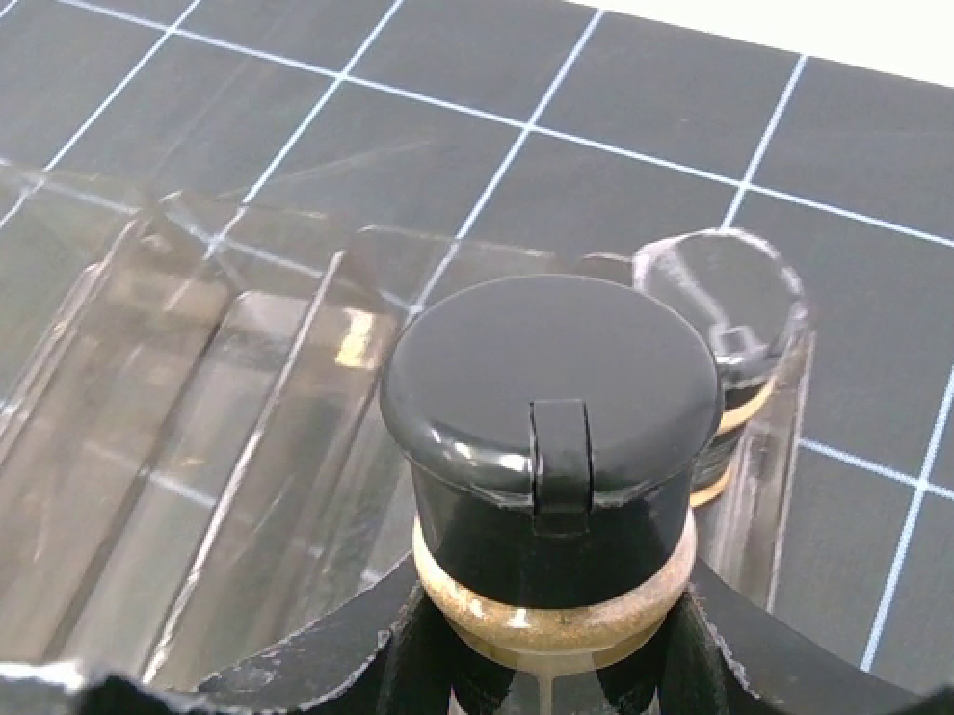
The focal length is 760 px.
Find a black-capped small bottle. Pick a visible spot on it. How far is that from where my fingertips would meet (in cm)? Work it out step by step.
Where the fingertips would meet: pixel (555, 549), depth ≈ 14.9 cm
Black-capped small bottle: pixel (552, 401), depth ≈ 8.3 cm
Forward = object depth - fingertip depth = 8.3 - 14.9 = -6.6 cm
Right of the fingertips ≈ 0.1 cm
Down from the fingertips ≈ -2.4 cm
Total distance = √(forward² + right² + down²) = √((-6.6)² + 0.1² + (-2.4)²) = 7.0 cm
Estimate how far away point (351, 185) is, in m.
0.34
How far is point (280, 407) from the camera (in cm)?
30.2
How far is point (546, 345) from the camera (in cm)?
9.0
